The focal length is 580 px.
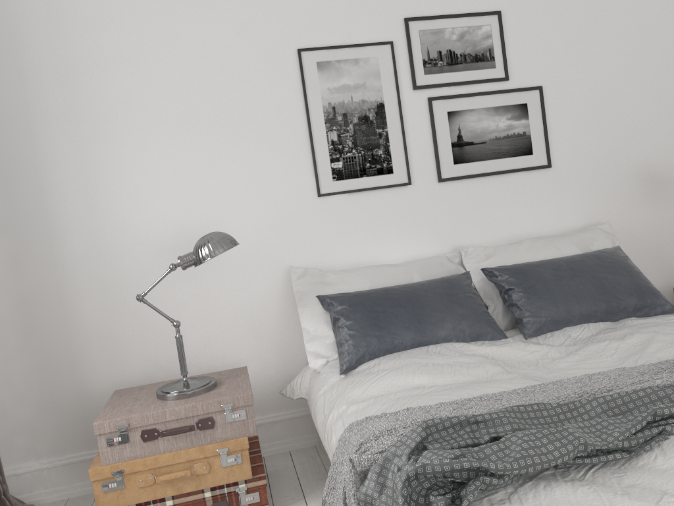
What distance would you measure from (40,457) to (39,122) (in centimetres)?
171

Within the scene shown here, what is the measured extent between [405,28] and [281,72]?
756mm

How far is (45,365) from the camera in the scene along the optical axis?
299 cm

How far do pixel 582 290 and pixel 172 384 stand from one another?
78.8 inches

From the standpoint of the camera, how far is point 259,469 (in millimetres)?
2582

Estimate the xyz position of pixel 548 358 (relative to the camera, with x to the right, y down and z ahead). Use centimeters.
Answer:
(90, 45, 249)

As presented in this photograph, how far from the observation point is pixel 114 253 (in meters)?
3.04

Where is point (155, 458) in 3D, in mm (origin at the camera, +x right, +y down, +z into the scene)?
(-749, 847, 2412)

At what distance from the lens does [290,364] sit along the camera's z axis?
3.24 meters

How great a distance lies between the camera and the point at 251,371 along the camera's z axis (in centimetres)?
320

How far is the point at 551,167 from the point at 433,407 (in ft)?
6.80

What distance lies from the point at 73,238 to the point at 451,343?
196 cm

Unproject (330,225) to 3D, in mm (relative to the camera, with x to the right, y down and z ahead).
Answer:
(-35, -152, 3256)

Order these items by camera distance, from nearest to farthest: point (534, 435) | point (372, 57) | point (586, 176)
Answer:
point (534, 435) < point (372, 57) < point (586, 176)

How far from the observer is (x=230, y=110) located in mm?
3128

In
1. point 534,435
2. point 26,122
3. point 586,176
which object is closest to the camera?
point 534,435

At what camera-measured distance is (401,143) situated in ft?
10.9

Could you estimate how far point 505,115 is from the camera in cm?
343

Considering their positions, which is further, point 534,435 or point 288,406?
point 288,406

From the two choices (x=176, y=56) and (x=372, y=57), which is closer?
(x=176, y=56)

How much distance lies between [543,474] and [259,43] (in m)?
2.55

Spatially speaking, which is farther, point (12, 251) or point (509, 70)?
point (509, 70)

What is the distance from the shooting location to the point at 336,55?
322 centimetres
